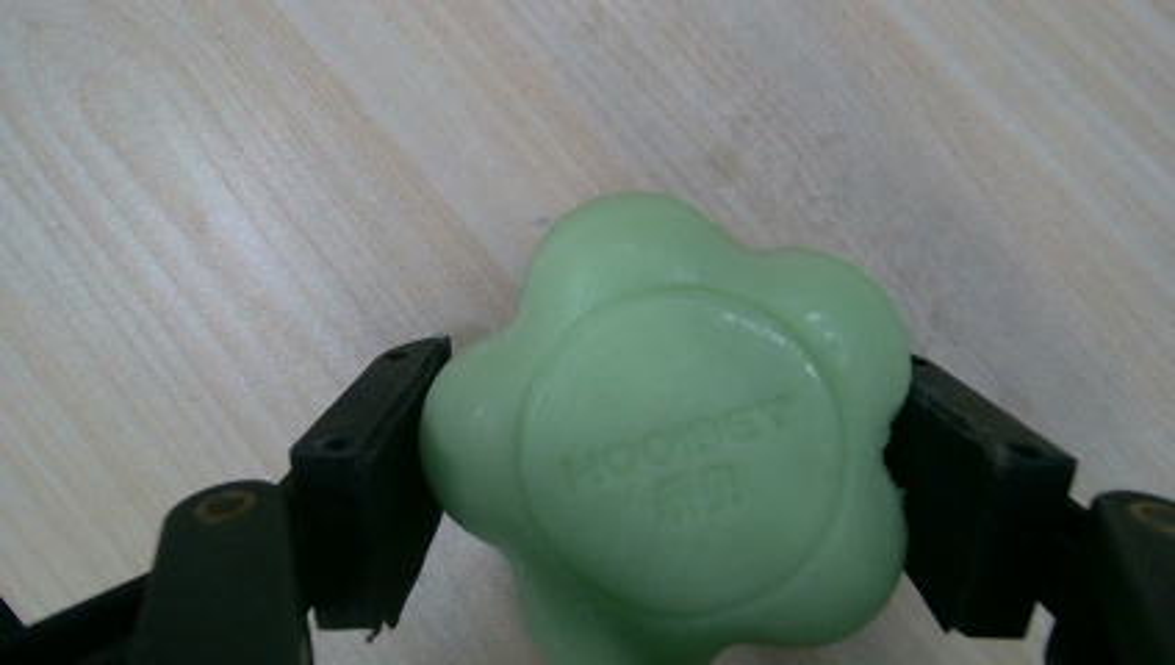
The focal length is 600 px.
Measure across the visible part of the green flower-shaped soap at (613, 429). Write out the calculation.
Real size ≈ 5.7 cm
Endpoints: (422, 429), (888, 429)
Size in pixels = 888 - 422 = 466 px
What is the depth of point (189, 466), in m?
0.107
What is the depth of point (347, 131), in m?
0.107
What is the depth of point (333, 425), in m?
0.071
